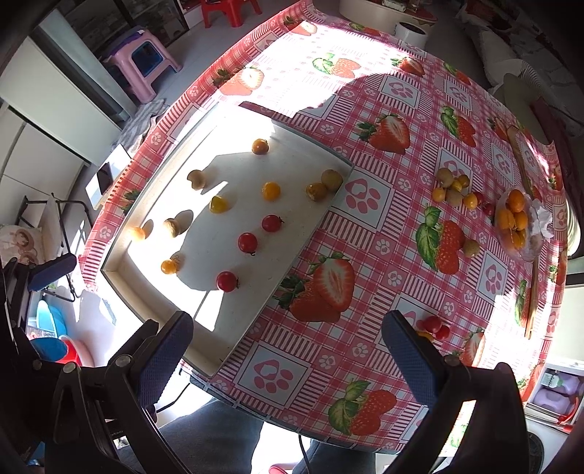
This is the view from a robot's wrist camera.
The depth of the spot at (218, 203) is 24.8 centimeters.
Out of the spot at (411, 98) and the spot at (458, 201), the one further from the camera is the spot at (411, 98).
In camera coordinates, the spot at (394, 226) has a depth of 25.5 centimeters.
